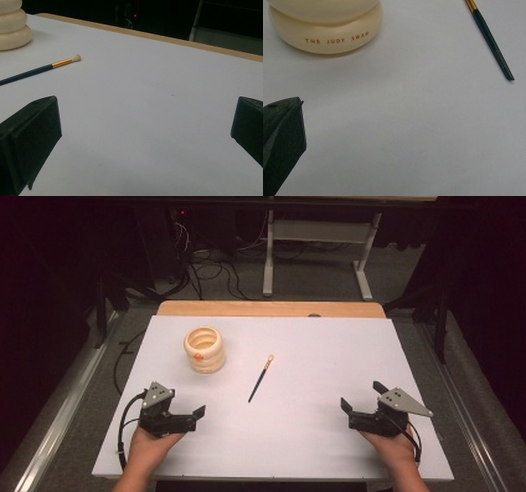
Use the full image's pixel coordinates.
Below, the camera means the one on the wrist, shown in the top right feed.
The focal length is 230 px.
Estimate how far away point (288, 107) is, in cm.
7.9
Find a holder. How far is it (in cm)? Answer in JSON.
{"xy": [326, 13], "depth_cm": 16.7}
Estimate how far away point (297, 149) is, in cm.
8.2
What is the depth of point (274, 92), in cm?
17.4
